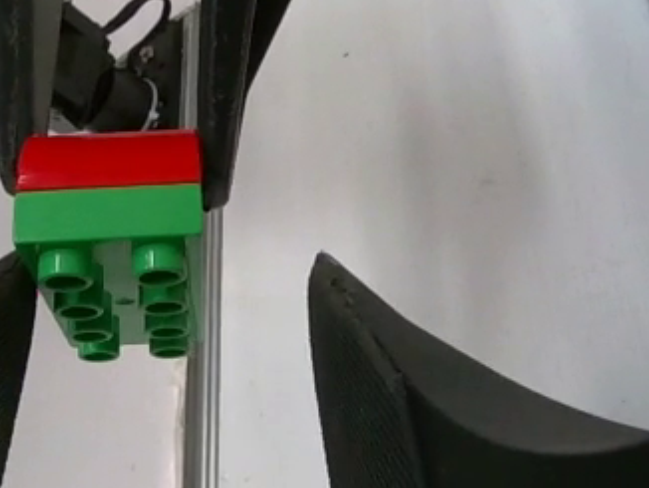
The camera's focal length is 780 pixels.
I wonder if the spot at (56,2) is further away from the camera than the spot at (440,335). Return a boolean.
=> False
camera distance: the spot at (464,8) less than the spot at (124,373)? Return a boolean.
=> True
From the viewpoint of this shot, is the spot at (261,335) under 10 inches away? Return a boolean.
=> False
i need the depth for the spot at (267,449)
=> 18.8 inches.
